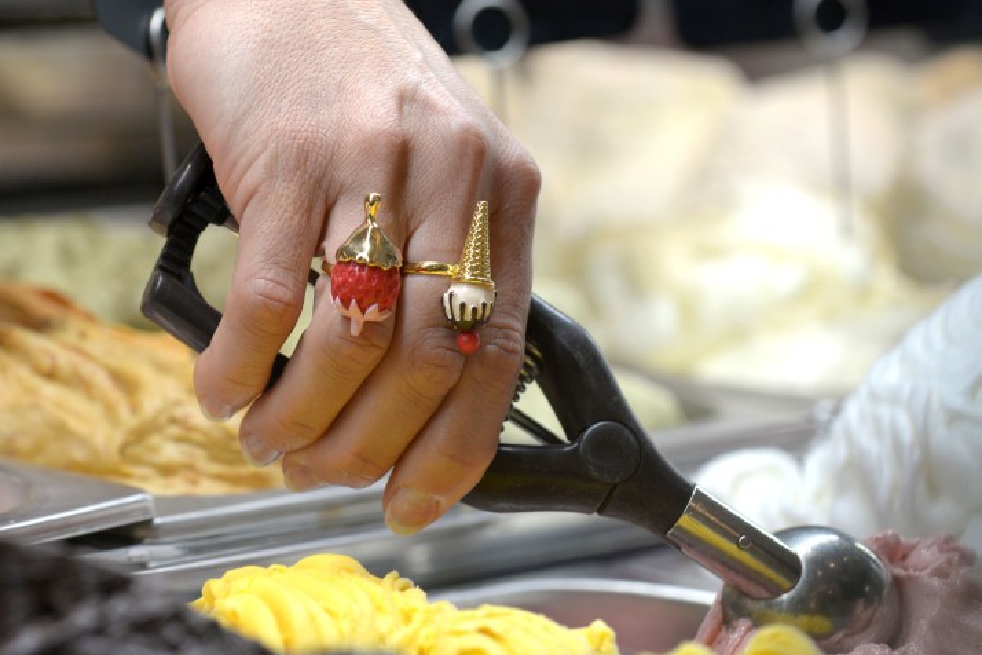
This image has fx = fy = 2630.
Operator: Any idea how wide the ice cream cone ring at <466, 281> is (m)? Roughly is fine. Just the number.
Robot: 0.02
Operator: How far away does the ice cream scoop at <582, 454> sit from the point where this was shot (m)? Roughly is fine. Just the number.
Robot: 0.60
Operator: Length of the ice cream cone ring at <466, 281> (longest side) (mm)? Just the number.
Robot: 33
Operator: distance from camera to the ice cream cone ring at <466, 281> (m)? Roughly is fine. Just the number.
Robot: 0.58
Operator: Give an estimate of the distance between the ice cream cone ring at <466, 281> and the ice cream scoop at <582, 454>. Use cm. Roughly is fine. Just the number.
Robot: 5
